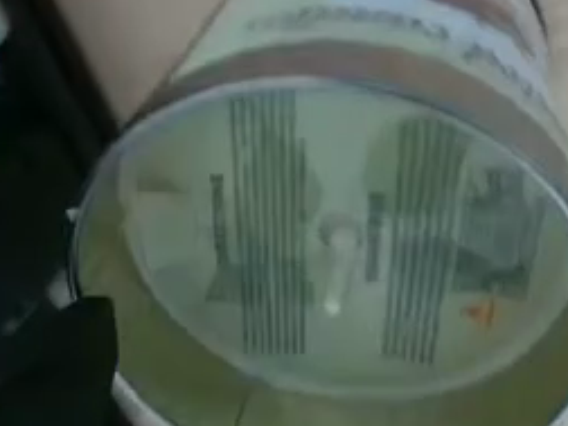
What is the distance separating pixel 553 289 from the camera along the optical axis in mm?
112

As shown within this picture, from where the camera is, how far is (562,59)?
0.17 meters

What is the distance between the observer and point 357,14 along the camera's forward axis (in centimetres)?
11.1

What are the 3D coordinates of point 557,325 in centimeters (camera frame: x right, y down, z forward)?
(4.3, 1.8, 11.5)

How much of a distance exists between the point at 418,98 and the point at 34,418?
61mm

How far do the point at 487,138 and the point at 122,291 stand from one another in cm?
6.8

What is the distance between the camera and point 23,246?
0.472 ft

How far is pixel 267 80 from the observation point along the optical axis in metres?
0.10

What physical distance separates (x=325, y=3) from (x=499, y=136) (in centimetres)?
3.7

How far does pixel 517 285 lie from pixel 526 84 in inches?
1.23

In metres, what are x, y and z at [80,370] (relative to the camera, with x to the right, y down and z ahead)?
(-0.026, 0.020, 0.095)

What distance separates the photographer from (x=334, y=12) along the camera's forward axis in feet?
0.37

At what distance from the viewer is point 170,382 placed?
0.13m

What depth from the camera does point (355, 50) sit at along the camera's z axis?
10.1 cm

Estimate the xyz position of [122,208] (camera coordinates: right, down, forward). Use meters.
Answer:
(-0.027, -0.001, 0.123)

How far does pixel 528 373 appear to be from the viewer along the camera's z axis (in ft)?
0.39
